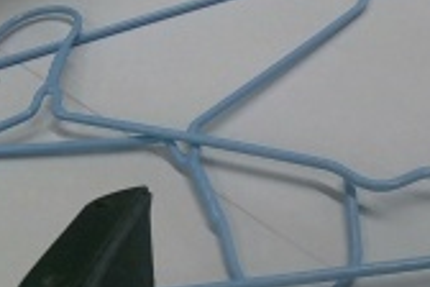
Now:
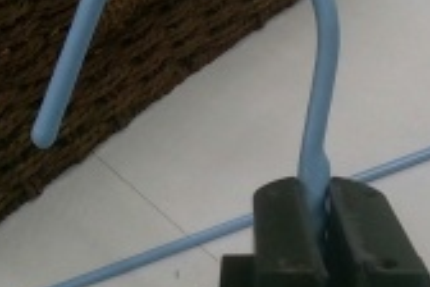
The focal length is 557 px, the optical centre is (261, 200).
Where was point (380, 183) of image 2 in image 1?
[168, 21]
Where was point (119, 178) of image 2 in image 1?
out of view
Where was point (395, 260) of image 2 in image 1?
on the gripper
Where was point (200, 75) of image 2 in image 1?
out of view
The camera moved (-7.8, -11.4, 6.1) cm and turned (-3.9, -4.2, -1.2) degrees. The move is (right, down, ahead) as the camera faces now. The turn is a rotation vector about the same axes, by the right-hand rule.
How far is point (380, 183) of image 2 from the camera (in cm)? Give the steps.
Same point in image 1: (168, 21)
Lens distortion: small
With the camera's turn undone = (168, 21) rotated by (3.9, 4.2, 1.2) degrees = (212, -21)
Disparity in y = -21 - 183 = -204 px
Pixels from centre = -21 - 200 = -221 px
Depth = (focal length × move down - pixels from centre × move ahead) / disparity = (557 × (-11.4) - (-221) × 6.1) / (-204) = (-6349.8 - (-1348.1)) / (-204) = -5001.7 / (-204) = 24.5 cm
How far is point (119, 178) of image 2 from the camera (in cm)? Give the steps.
Same point in image 1: out of view, so can't triangulate
Depth ≈ 26.0 cm
